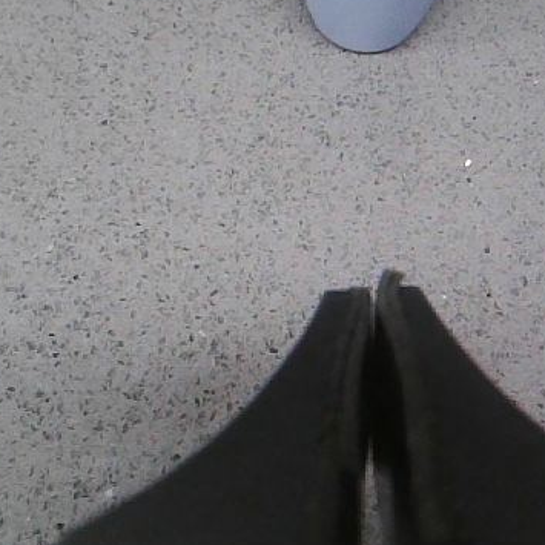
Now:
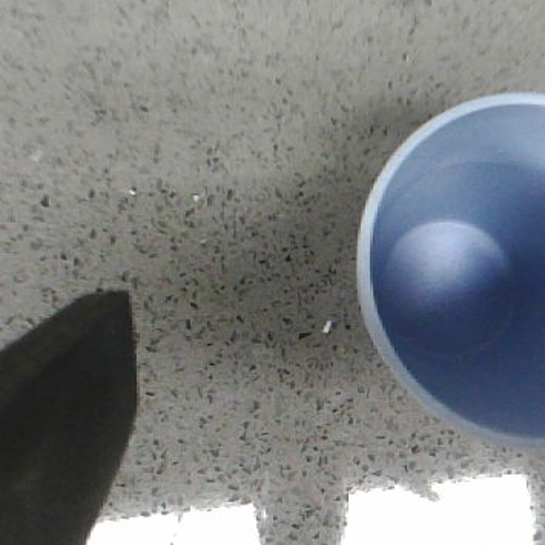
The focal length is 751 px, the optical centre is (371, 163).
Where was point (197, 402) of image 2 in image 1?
[179, 70]
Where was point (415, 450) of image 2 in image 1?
[340, 103]
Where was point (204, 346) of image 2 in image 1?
[185, 37]
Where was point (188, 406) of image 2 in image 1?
[172, 71]
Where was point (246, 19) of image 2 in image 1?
out of view
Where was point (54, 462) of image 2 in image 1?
on the gripper
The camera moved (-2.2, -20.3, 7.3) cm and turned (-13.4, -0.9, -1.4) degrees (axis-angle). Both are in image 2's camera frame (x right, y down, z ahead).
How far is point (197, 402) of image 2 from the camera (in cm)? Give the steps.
Same point in image 1: (179, 70)
Lens distortion: small
Corrected for the turn = (179, 70) rotated by (13.4, 0.9, 1.4) degrees = (185, -121)
Shift in y = -121 − 402 = -523 px
Pixels from centre = -121 − 163 = -284 px
Depth = (focal length × move down − pixels from centre × move ahead) / shift = (751 × (-20.3) − (-284) × 7.3) / (-523) = (-15245.3 − (-2073.2)) / (-523) = -13172.1 / (-523) = 25.2 cm
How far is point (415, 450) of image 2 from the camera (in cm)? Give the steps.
Same point in image 1: (340, 103)
Lens distortion: small
Corrected for the turn = (340, 103) rotated by (13.4, 0.9, 1.4) degrees = (354, -81)
Shift in y = -81 − 450 = -531 px
Pixels from centre = -81 − 163 = -244 px
Depth = (focal length × move down − pixels from centre × move ahead) / shift = (751 × (-20.3) − (-244) × 7.3) / (-531) = (-15245.3 − (-1781.2)) / (-531) = -13464.1 / (-531) = 25.4 cm
